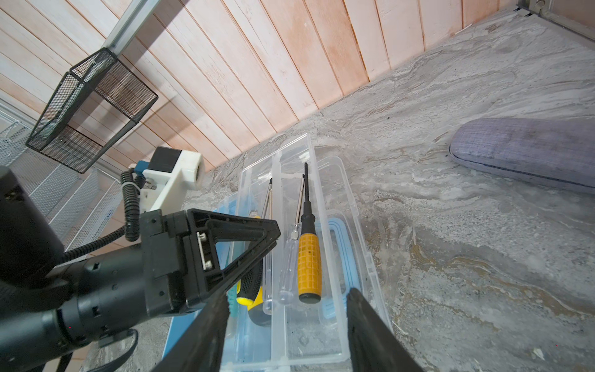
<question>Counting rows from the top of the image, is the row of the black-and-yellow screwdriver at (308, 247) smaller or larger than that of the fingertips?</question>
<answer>Smaller</answer>
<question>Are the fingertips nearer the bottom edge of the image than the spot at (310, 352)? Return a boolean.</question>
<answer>False</answer>
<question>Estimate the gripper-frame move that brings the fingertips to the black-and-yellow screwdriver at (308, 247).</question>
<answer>Right 2.6 cm; down 5.3 cm; forward 8.8 cm</answer>
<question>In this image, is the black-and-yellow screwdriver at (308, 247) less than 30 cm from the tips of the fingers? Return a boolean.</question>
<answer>True</answer>
